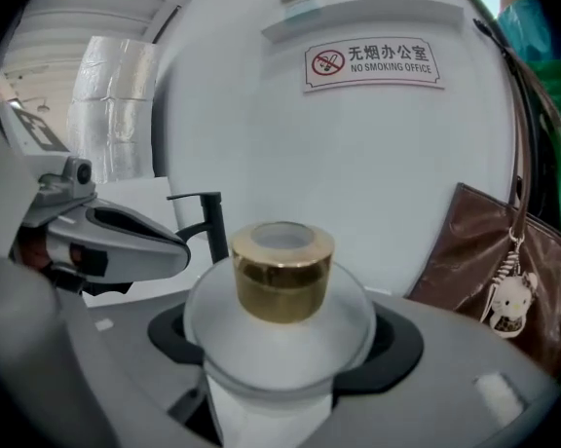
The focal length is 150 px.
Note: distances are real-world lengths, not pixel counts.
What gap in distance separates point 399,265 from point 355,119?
0.260 metres

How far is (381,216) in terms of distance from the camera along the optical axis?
214 millimetres

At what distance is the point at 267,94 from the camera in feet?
0.821

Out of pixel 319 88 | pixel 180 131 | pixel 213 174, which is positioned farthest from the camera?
pixel 180 131

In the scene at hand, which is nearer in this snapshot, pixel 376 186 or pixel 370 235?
pixel 376 186

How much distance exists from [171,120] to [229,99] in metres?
0.380

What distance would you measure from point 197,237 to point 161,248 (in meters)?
0.445

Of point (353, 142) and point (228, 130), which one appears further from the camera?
point (228, 130)

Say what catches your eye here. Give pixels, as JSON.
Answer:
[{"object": "upright bottle", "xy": [280, 302]}]

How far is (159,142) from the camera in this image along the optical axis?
554 millimetres

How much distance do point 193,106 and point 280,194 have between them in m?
0.452

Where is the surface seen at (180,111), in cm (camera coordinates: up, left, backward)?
(42.7, 38.4, -40.9)

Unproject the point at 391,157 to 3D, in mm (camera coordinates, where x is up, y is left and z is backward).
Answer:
(101, -171, -183)

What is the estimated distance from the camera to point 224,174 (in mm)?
365

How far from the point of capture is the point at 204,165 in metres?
0.400

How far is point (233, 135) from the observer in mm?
320

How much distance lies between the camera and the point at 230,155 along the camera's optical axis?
340 mm

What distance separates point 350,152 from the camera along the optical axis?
213mm
